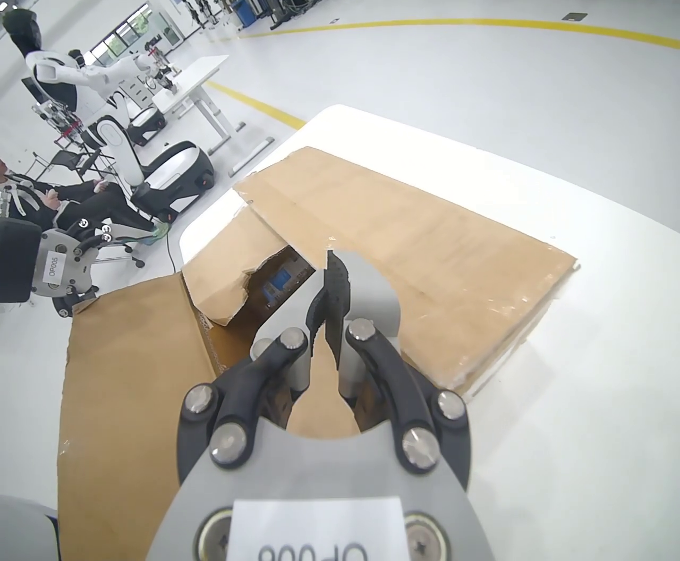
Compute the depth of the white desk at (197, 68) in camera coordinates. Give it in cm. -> approximately 180.7 cm
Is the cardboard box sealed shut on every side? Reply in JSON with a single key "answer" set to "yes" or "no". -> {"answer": "no"}
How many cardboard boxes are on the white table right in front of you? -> There is one cardboard box on the table in front of you.
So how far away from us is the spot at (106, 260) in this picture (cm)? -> approximately 215.8 cm
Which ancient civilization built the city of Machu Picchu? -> The Inca
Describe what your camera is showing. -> Your gripper is held over an open cardboard box on a white table, with a seated person, a white robot and another desk in the background of a bright workspace with a grey floor.
